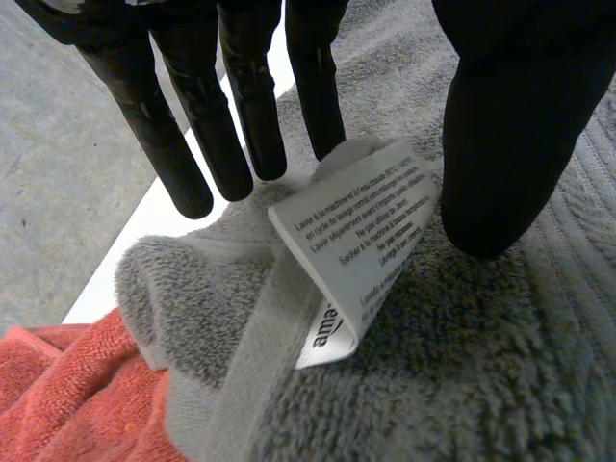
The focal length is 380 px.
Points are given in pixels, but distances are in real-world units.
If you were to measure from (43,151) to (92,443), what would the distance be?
1.434 feet

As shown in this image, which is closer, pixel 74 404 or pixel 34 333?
pixel 74 404

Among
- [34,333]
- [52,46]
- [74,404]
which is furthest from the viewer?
[52,46]

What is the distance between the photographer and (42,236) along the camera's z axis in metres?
0.476

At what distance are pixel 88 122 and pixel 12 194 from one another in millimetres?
128

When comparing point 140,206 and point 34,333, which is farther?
point 140,206

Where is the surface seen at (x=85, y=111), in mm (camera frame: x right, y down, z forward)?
(-296, -163, 496)

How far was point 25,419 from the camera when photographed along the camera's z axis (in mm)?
189

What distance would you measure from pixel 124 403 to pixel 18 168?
415 mm

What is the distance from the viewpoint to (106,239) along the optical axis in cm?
52.0

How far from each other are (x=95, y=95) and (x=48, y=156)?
0.101 metres

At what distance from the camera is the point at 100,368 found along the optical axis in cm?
19.5

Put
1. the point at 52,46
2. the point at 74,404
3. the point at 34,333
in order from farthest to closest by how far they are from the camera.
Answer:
the point at 52,46
the point at 34,333
the point at 74,404

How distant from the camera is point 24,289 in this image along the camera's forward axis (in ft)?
1.535

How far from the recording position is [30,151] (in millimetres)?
463

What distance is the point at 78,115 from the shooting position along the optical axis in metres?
0.491

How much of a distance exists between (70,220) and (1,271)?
95 mm

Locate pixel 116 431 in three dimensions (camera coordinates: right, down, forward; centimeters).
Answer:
(-8.7, 8.9, 16.9)

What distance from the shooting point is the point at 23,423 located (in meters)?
0.188

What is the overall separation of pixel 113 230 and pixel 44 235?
0.079m

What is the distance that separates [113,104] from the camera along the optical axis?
20.30 inches

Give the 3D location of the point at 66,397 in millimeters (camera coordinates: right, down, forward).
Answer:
(-123, 83, 190)
